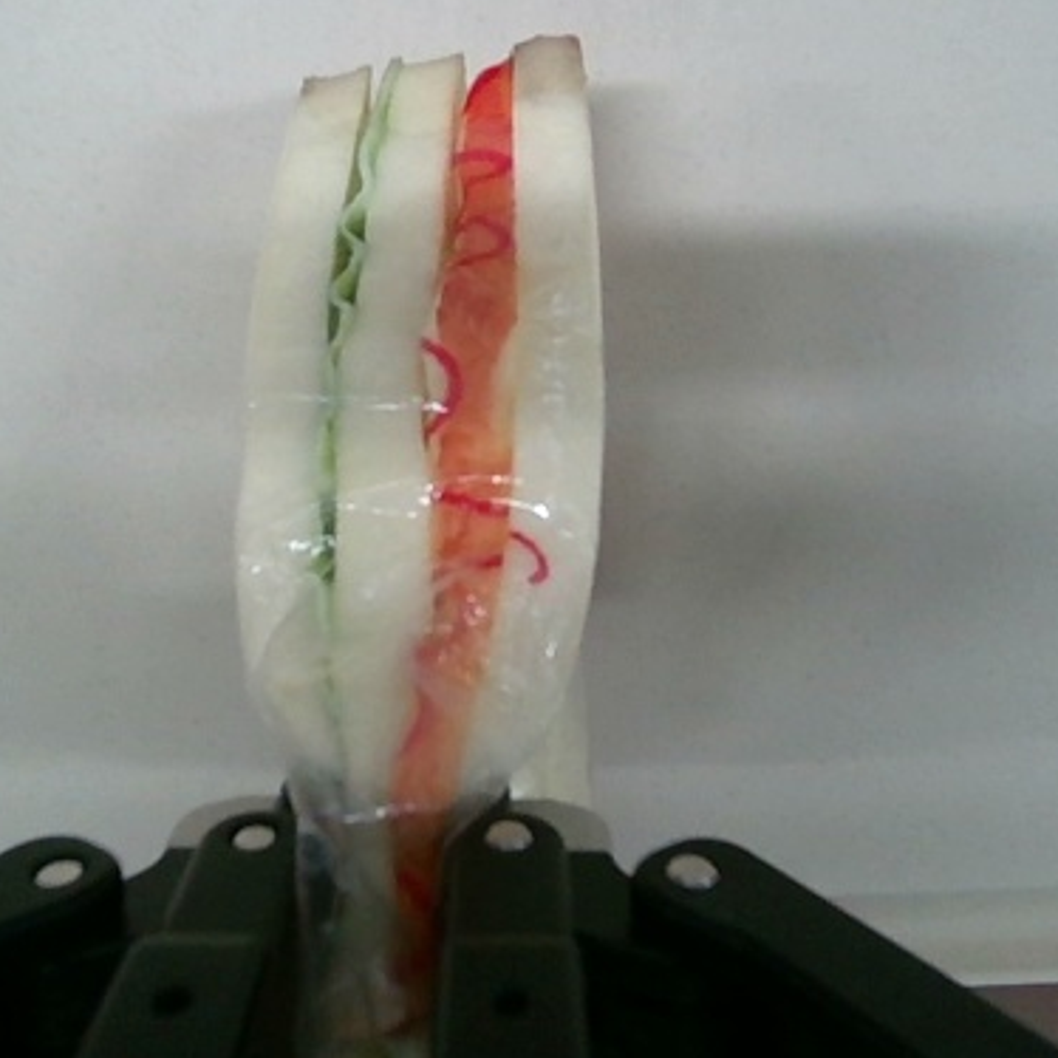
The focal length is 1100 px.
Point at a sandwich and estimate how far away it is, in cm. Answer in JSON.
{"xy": [422, 473], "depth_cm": 14.3}
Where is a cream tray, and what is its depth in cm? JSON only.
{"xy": [1000, 219], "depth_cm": 22.0}
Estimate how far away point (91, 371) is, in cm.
22.9
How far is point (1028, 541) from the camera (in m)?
0.241
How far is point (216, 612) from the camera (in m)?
0.245
